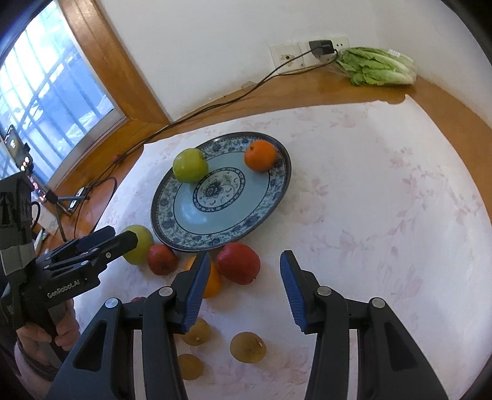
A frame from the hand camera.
If the apple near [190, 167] and the red fruit near [238, 261] were towed in a line straight toward the camera, would the red fruit near [238, 261] be in front?
A) no B) yes

B

Of the statements the apple is nearer or the red fruit near [238, 261] is nearer, regarding closeness to the lens, which one holds?
A) the apple is nearer B) the red fruit is nearer

B

